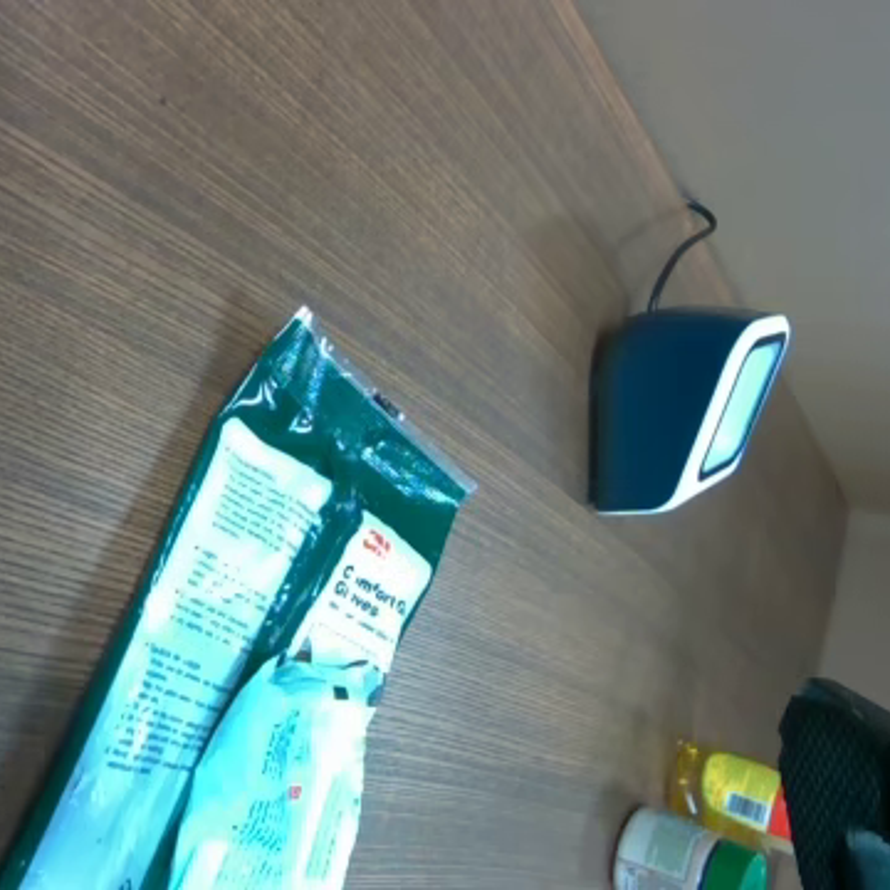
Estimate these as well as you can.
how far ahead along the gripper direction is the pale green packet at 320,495 The pale green packet at 320,495 is 186 millimeters ahead.
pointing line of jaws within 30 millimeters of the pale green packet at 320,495 no
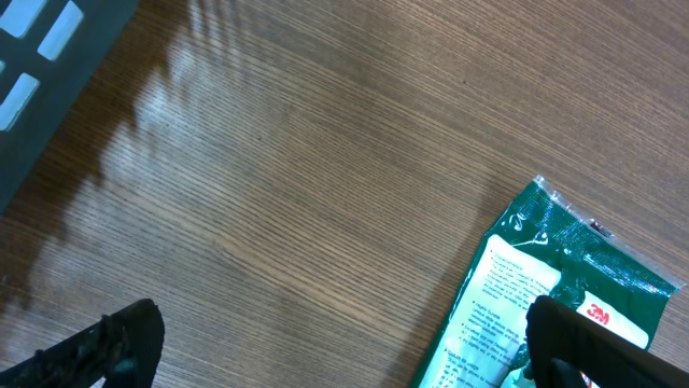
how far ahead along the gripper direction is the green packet The green packet is 118 millimeters ahead.
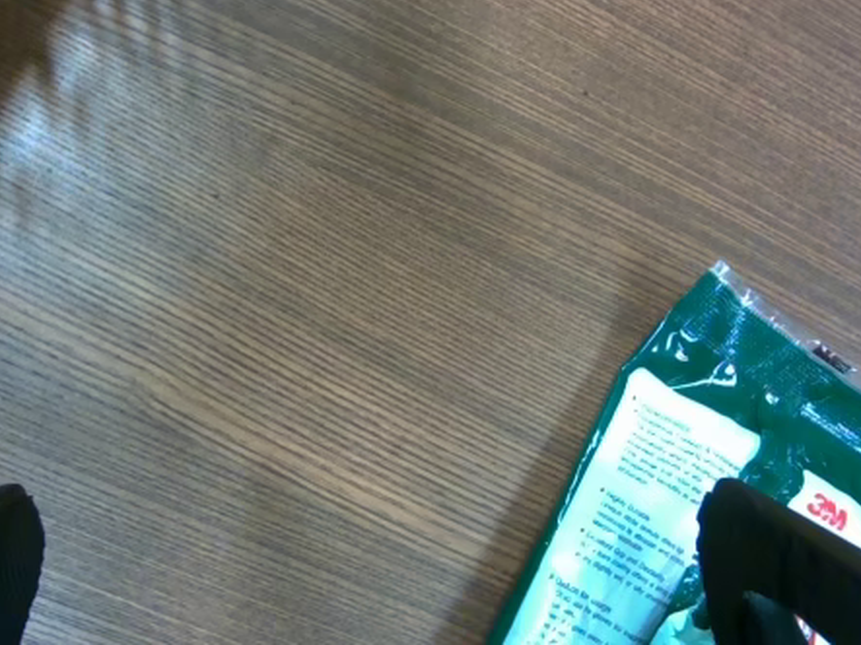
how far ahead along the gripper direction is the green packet The green packet is 118 millimeters ahead.
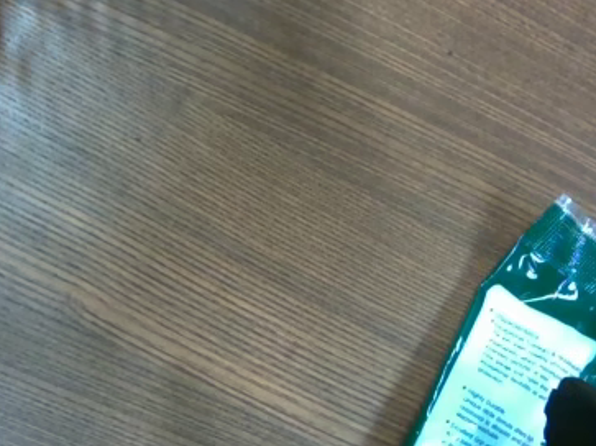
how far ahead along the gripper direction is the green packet The green packet is 118 millimeters ahead.
